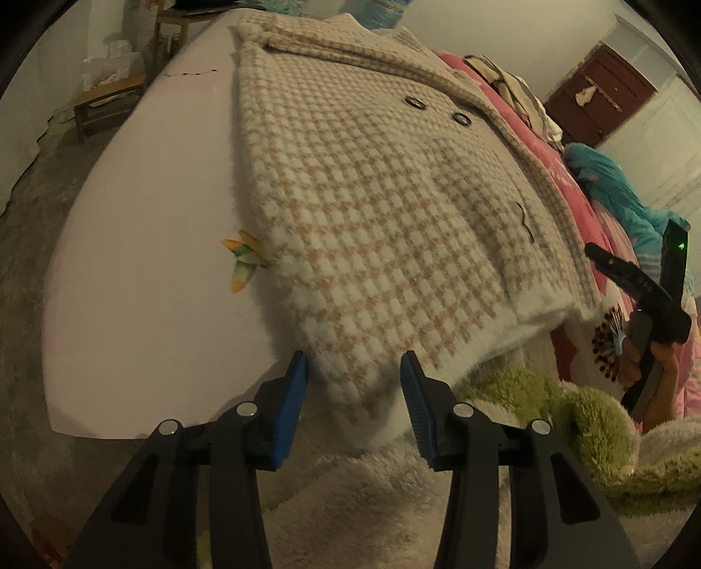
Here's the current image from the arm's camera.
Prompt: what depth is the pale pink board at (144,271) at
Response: 9.6 cm

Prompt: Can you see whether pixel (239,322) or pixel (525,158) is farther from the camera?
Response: Pixel (525,158)

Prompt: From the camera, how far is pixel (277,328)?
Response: 11.3 cm

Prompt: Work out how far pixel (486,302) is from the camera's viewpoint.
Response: 14.3 cm

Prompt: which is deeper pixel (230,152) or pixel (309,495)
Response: Pixel (230,152)

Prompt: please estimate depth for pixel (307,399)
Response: 11.0 cm

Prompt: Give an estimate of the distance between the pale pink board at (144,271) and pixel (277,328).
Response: 6.9 cm

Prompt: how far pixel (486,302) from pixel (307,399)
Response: 11.2 cm

